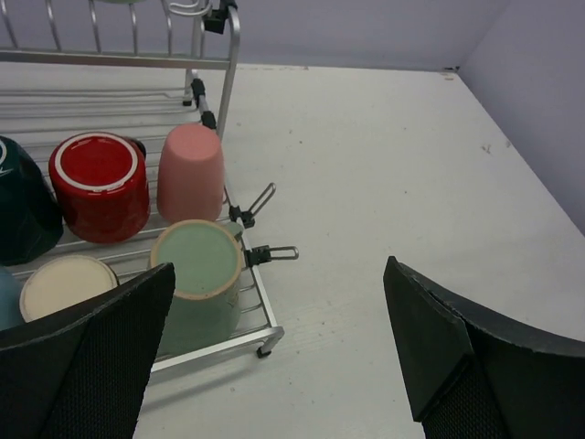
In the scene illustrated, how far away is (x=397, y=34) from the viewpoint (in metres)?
0.80

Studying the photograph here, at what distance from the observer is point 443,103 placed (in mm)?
820

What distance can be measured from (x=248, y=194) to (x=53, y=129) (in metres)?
0.28

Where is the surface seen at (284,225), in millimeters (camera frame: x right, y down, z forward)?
(-19, 5, 515)

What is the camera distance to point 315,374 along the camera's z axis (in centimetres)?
41.7

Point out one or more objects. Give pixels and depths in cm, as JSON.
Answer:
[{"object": "dark green mug", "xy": [18, 206], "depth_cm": 29.6}, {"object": "green cup", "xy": [196, 274], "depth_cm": 27.7}, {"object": "cream-bottomed cup", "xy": [66, 285], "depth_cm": 26.7}, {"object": "pink cup", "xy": [190, 172], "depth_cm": 34.8}, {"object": "red mug", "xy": [99, 183], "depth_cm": 32.1}]

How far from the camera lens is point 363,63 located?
839mm

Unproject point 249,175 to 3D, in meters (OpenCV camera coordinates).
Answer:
(-0.075, -0.072, 0.544)

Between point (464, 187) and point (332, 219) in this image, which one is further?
point (464, 187)

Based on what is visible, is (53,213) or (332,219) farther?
(332,219)

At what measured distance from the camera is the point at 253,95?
64.4 cm

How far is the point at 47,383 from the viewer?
83mm

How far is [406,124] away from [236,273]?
57.4 centimetres

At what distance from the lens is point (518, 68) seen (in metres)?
0.83

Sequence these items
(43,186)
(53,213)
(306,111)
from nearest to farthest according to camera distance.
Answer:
(43,186), (53,213), (306,111)

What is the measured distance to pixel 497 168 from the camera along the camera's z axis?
0.75m

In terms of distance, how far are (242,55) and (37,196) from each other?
1.699 feet
